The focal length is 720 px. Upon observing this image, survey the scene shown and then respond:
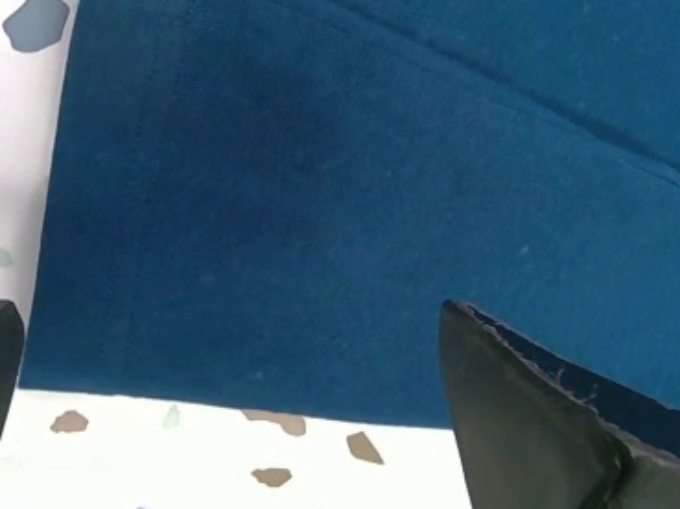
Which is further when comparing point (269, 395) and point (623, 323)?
point (623, 323)

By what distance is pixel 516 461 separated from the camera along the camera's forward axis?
109 millimetres

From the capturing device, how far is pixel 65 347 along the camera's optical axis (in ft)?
0.61

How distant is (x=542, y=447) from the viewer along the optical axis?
3.92 inches

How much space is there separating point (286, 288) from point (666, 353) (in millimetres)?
138

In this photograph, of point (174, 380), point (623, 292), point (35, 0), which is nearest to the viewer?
point (35, 0)

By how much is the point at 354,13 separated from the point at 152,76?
0.177ft

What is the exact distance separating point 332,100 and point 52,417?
0.12 meters

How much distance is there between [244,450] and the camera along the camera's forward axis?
0.22 m

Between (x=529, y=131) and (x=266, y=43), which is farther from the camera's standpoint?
(x=529, y=131)

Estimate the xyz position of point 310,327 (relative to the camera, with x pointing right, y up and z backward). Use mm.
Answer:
(-9, -21, -213)

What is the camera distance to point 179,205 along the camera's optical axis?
18.4cm

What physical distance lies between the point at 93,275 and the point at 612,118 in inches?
6.20

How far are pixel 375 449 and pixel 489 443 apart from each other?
0.12m

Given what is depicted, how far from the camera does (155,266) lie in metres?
0.19

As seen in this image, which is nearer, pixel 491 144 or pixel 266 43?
pixel 266 43

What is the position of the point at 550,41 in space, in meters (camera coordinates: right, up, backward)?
(0.059, 0.060, -0.204)

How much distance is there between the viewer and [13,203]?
17.2 centimetres

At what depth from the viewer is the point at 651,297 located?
0.810 feet

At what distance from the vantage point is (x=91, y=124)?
167mm

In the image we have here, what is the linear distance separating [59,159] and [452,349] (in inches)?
4.02

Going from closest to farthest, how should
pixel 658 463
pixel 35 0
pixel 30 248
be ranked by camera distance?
pixel 658 463
pixel 35 0
pixel 30 248

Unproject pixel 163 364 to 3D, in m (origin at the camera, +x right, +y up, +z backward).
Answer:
(-0.050, -0.031, -0.200)
